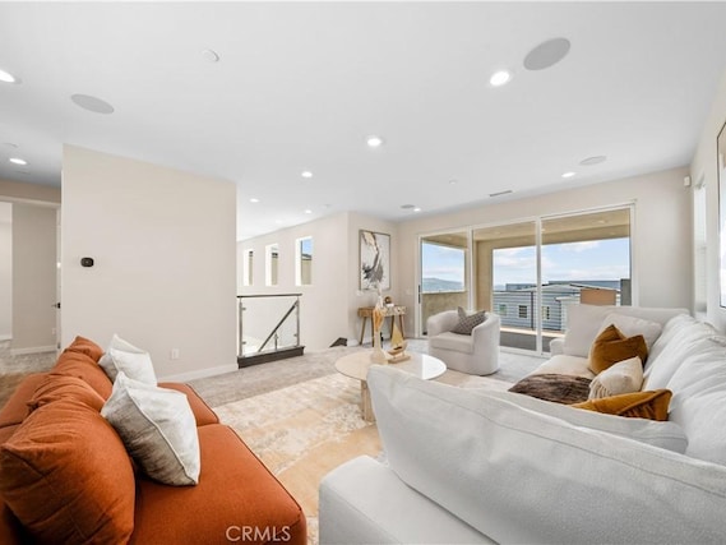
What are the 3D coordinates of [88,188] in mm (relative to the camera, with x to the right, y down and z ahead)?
(-2838, -869, 2998)

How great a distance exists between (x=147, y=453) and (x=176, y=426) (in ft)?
0.36

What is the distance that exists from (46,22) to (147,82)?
0.51m

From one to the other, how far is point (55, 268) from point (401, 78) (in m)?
6.43

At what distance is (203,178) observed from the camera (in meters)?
3.78

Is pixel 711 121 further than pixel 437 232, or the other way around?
pixel 437 232

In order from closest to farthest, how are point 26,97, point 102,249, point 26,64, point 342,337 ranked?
point 26,64 < point 26,97 < point 102,249 < point 342,337

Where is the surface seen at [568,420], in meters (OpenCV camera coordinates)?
(0.54, 0.39, 0.79)

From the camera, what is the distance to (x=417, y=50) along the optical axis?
1786 mm

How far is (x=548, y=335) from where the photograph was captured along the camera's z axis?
483 cm

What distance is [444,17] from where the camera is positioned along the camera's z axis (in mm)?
1566

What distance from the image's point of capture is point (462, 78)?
2036 millimetres

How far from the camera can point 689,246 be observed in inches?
142

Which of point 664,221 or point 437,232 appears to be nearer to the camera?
point 664,221

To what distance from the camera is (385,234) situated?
21.0 ft

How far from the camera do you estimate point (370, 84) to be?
2080 millimetres

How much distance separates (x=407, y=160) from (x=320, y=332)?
4.00 meters

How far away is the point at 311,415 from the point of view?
2625mm

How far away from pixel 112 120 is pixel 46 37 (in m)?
0.91

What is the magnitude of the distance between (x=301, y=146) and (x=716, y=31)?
9.49 feet

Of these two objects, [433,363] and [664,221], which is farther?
[664,221]

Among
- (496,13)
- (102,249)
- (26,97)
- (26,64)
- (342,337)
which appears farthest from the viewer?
(342,337)

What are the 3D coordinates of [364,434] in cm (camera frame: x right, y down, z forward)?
(1, 126, 230)
